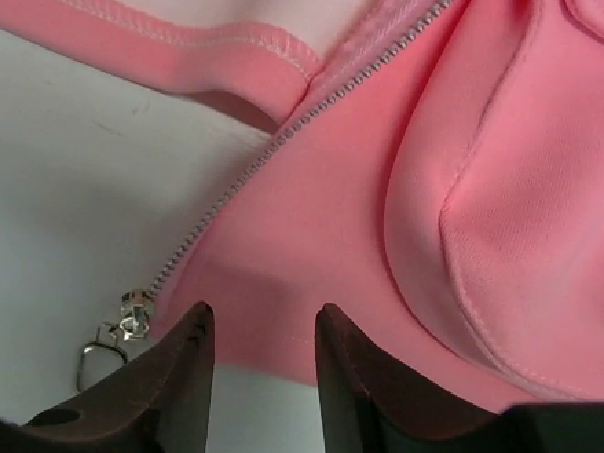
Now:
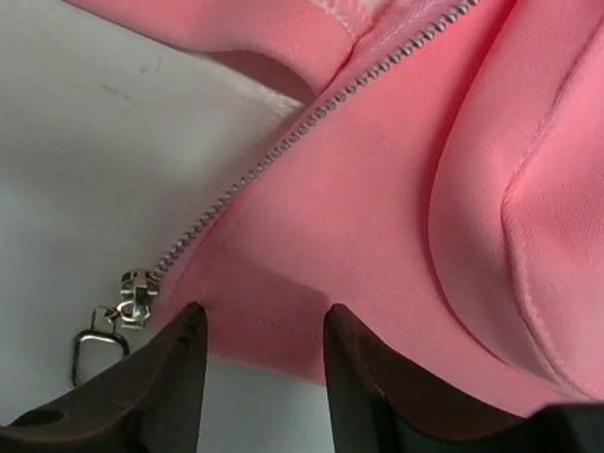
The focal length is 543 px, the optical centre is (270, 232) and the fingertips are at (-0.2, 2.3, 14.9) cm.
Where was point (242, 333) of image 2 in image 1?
[235, 336]
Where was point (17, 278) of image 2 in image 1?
[29, 297]
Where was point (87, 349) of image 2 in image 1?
[91, 359]
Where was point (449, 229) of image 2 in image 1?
[400, 235]
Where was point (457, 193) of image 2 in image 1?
[405, 204]
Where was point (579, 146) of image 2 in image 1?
[505, 161]
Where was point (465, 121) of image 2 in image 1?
[409, 142]
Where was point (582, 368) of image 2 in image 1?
[517, 352]
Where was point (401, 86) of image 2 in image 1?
[353, 114]
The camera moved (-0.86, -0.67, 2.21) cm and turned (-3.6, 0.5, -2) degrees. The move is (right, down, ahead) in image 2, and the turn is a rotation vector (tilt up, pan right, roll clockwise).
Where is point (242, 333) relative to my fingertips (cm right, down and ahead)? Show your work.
Match in image 1: (235, 336)
Lens distortion: small
Without the rotation = (235, 336) rotated by (3.6, -0.5, 2) degrees = (228, 300)
Disparity in y = 300 - 333 = -33 px
Pixels from centre = 300 - 232 = 68 px
Depth = (focal length * move down - pixels from centre * move ahead) / disparity = (543 * (-0.67) - 68 * 2.21) / (-33) = (-363.81 - 150.28) / (-33) = -514.09 / (-33) = 15.6 cm
Right of the camera = (x - centre x) * depth / focal length = (242 - 270) * 15.6 / 543 = -0.8 cm
Down from the camera = (y - centre y) * depth / focal length = (333 - 232) * 15.6 / 543 = 2.9 cm
From the fingertips = (right, down, depth) - fingertips = (-0.8, 2.9, 15.6) - (-0.2, 2.3, 14.9) = (-0.6, 0.6, 0.7) cm
Would the fingertips close on that exact spot? yes
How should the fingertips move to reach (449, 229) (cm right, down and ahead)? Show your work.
Match in image 1: (400, 235)
Lens distortion: small
Without the rotation = (400, 235) rotated by (3.6, -0.5, 2) degrees = (396, 205)
Disparity in x = 396 - 449 = -53 px
Pixels from centre = 396 - 270 = 126 px
Depth = (focal length * move right - pixels from centre * move ahead) / disparity = (543 * (-0.86) - 126 * 2.21) / (-53) = (-466.98 - 278.46) / (-53) = -745.44 / (-53) = 14.1 cm
Right of the camera = (x - centre x) * depth / focal length = (449 - 270) * 14.1 / 543 = 4.6 cm
Down from the camera = (y - centre y) * depth / focal length = (229 - 232) * 14.1 / 543 = -0.1 cm
From the fingertips = (right, down, depth) - fingertips = (4.6, -0.1, 14.1) - (-0.2, 2.3, 14.9) = (4.8, -2.4, -0.8) cm
Would the fingertips close on that exact spot? no
